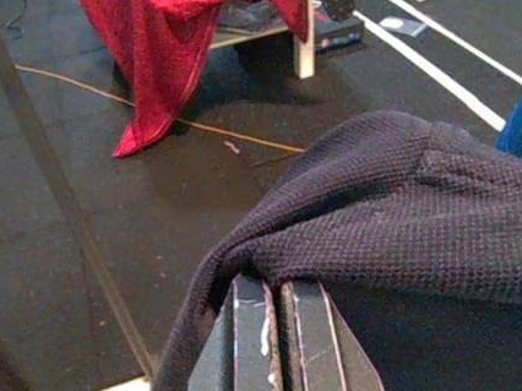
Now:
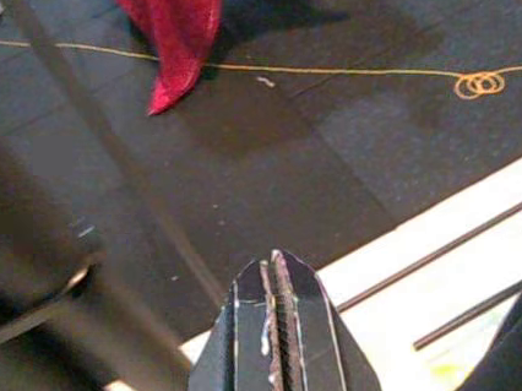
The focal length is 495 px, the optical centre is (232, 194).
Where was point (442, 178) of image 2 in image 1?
hidden
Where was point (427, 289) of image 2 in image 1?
hidden
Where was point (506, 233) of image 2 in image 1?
hidden
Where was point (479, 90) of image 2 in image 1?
hidden
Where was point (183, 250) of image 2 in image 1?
[111, 296]
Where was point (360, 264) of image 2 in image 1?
hidden
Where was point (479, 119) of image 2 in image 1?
hidden
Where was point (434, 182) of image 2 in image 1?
hidden
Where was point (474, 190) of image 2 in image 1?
hidden
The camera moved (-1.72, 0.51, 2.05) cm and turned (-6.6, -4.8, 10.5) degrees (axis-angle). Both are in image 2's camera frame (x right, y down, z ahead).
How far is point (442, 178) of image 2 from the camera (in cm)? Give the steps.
Same point in image 1: hidden, so can't triangulate
Estimated depth ≈ 97.6 cm
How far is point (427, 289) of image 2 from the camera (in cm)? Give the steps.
Same point in image 1: hidden, so can't triangulate
Estimated depth ≈ 85.3 cm
